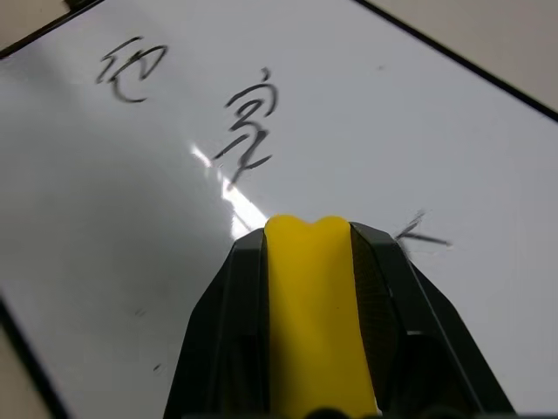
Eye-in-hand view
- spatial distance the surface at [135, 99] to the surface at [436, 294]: 13.6 cm
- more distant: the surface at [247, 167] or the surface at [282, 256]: the surface at [247, 167]
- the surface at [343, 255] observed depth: 9.4 cm
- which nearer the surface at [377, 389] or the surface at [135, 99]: the surface at [377, 389]
